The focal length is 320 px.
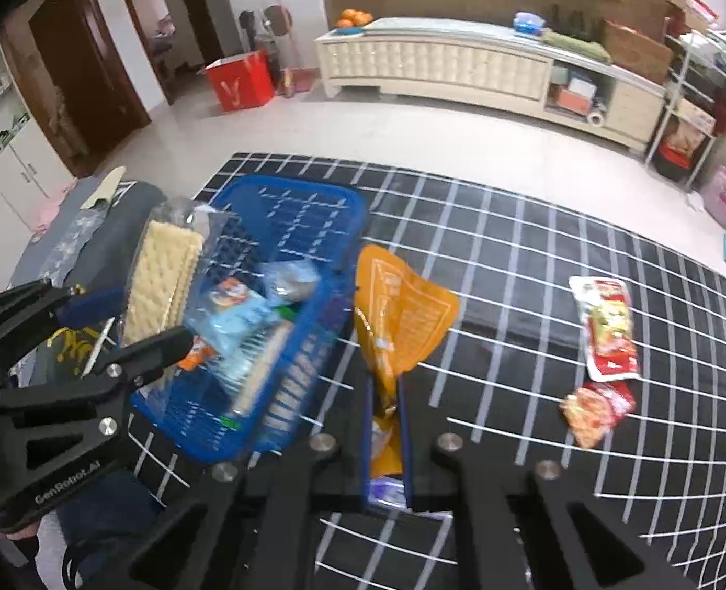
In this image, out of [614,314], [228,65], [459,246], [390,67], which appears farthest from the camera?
[228,65]

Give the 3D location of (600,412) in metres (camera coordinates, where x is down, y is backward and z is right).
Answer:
(0.126, -0.254, 0.250)

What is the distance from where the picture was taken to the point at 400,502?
23.9 cm

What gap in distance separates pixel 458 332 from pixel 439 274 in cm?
7.7

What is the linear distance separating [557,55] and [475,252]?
4.207 feet

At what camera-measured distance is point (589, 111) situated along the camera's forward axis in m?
1.04

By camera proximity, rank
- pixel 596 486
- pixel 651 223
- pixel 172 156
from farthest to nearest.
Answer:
pixel 172 156
pixel 651 223
pixel 596 486

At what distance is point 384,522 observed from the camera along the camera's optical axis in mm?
246

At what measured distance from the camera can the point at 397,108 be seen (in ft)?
4.61

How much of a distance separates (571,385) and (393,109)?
151.6 cm

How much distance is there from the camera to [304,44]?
61.50 inches

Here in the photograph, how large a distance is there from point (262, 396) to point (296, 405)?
8.7cm

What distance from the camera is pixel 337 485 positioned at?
6.8cm

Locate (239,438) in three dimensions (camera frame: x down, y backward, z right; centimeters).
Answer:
(9.3, -18.4, -8.2)

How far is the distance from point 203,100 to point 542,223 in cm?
272.5

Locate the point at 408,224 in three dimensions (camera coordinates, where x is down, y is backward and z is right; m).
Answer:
(-0.095, -0.421, 0.061)

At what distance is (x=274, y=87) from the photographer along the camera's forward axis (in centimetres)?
169.9

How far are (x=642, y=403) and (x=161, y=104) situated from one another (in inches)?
137.71

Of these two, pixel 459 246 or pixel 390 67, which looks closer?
pixel 459 246

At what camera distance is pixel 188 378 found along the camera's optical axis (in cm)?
32.9

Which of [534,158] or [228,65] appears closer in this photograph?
[534,158]

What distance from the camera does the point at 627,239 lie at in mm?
357

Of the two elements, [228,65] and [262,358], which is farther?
[228,65]
